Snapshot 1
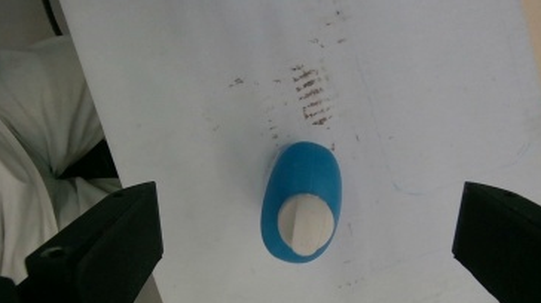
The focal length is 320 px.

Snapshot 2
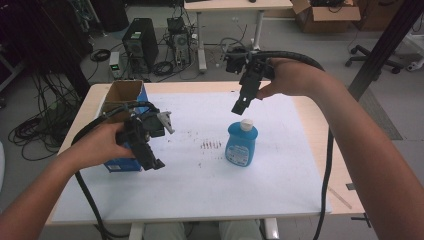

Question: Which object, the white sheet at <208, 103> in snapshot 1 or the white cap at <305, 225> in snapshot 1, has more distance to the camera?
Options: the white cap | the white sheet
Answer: the white sheet

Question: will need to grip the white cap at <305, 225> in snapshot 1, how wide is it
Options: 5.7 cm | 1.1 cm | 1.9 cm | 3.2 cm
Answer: 3.2 cm

